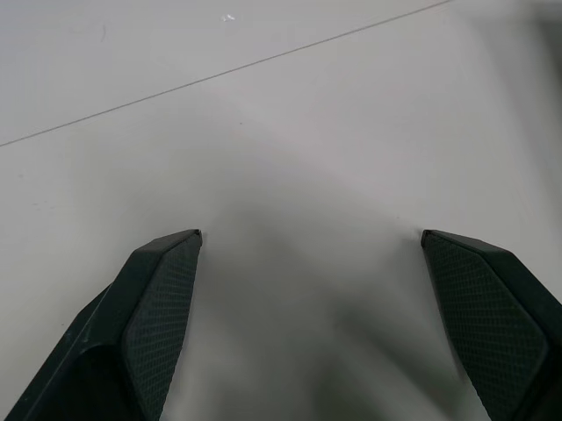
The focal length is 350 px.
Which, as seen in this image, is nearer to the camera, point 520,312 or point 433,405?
point 520,312

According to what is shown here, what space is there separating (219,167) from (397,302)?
7.1 cm

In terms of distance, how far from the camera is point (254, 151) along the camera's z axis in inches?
4.86

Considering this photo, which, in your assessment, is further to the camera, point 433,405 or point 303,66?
point 303,66

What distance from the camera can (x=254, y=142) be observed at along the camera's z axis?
4.96 inches

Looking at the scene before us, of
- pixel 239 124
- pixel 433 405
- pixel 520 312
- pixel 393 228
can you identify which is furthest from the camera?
pixel 239 124

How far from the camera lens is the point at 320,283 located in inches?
3.87

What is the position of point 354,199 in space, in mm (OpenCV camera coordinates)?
(23, -4, 112)

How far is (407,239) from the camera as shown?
0.342ft

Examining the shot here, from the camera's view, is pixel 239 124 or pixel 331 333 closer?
pixel 331 333

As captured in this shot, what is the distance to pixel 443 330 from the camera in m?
0.092

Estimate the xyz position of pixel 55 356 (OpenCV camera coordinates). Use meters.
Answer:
(-0.037, 0.024, 0.057)

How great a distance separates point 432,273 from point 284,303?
43 mm

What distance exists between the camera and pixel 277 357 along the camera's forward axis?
0.296 ft

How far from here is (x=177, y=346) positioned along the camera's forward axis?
0.079m

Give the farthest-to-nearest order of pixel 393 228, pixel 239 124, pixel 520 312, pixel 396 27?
pixel 396 27, pixel 239 124, pixel 393 228, pixel 520 312

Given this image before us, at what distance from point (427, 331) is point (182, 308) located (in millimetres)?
63

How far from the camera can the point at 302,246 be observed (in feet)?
0.341

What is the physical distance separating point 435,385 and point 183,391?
6.3cm

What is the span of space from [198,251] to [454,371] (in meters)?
0.074

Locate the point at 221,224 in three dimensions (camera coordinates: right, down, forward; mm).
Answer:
(-18, 4, 109)

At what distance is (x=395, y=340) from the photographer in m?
0.091

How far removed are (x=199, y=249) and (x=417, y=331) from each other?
6.4 cm
